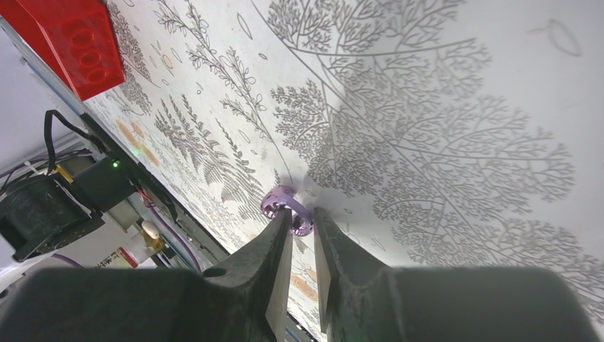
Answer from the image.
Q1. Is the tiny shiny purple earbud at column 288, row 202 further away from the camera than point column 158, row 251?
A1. no

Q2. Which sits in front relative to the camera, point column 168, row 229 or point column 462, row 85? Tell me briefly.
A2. Point column 462, row 85 is nearer the lens.

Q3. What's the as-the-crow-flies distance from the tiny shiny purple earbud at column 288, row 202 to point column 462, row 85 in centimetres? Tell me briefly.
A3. About 9.7 cm apart.

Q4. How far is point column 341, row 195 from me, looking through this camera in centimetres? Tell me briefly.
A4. Maybe 12.9 cm.

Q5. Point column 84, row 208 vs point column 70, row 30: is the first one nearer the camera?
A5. no

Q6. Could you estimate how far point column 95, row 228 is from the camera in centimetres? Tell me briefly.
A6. 40.2 cm or so.

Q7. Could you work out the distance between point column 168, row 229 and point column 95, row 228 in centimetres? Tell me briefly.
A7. About 15.2 cm apart.

